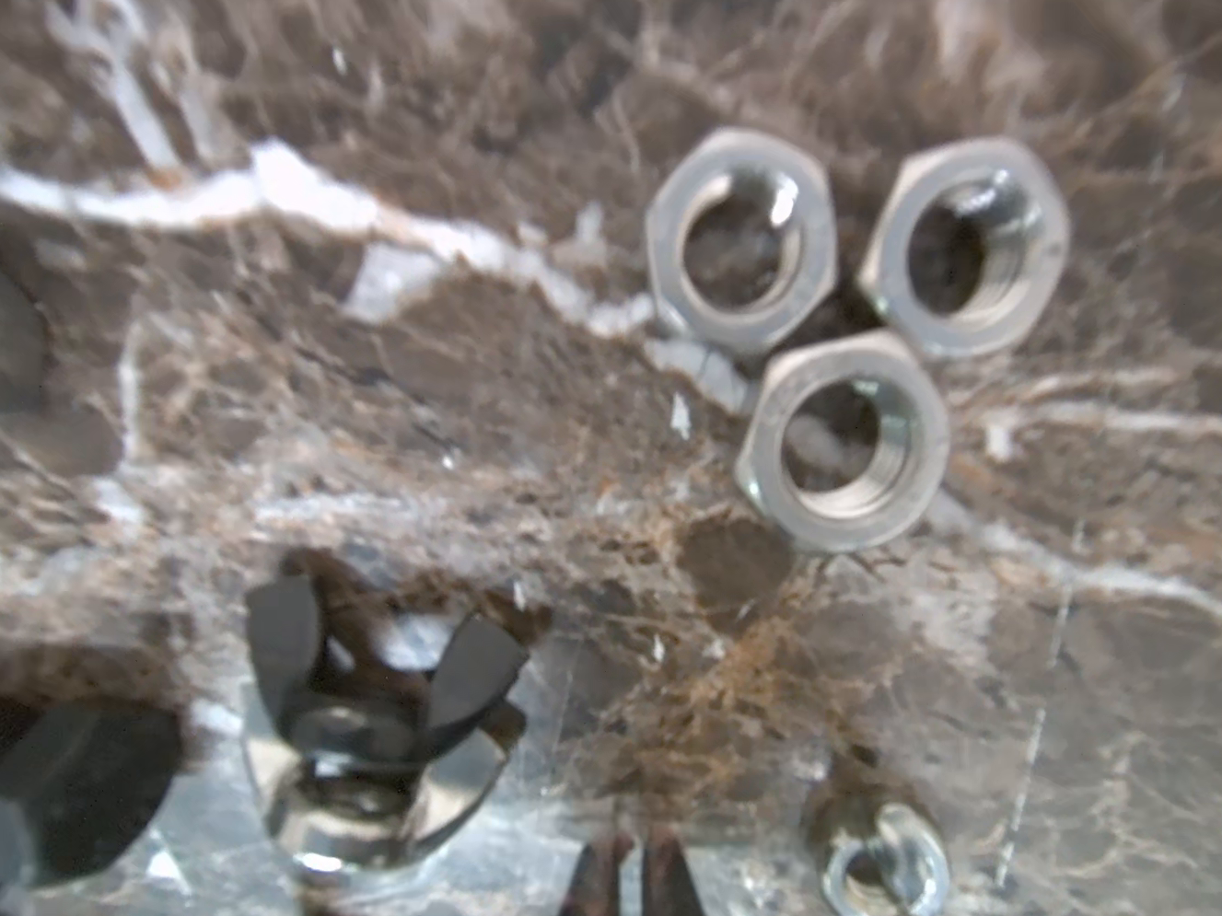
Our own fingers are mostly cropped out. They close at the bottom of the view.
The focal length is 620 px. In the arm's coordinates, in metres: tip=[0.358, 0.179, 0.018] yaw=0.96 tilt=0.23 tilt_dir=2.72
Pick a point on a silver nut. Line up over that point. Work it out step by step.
Silver nut: at (739, 158)
Where the gripper would land: (634, 841)
Error right in the picture: about 0.011 m
Error up in the picture: about 0.092 m
Picture right, in the arm's axes = (cos(yaw), sin(yaw)) = (cos(0.96), sin(0.96)) = (0.574, 0.819)
Picture up, in the arm's axes = (-sin(yaw), cos(yaw)) = (-0.819, 0.574)
Move = error right * picture right + error up * picture up = 0.011 * (0.574, 0.819) + 0.092 * (-0.819, 0.574) = (-0.069, 0.062) m
Target = tip + move = (0.358, 0.179) + (-0.069, 0.062) = (0.289, 0.241) m
Length of the move = sqrt((-0.069)^2 + 0.062^2) = 0.093 m
Already lined up (within 0.02 m)? 0.093 >= 0.02, so no
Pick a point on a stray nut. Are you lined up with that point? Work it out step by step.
Stray nut: at (849, 518)
Where the gripper would land: (634, 841)
Error right in the picture: about 0.027 m
Error up in the picture: about 0.054 m
Picture right, in the arm's axes = (cos(yaw), sin(yaw)) = (cos(0.96), sin(0.96)) = (0.574, 0.819)
Picture up, in the arm's axes = (-sin(yaw), cos(yaw)) = (-0.819, 0.574)
Move = error right * picture right + error up * picture up = 0.027 * (0.574, 0.819) + 0.054 * (-0.819, 0.574) = (-0.029, 0.053) m
Target = tip + move = (0.358, 0.179) + (-0.029, 0.053) = (0.329, 0.232) m
Length of the move = sqrt((-0.029)^2 + 0.053^2) = 0.060 m
Lined up (within 0.02 m)? 0.060 >= 0.02, so no
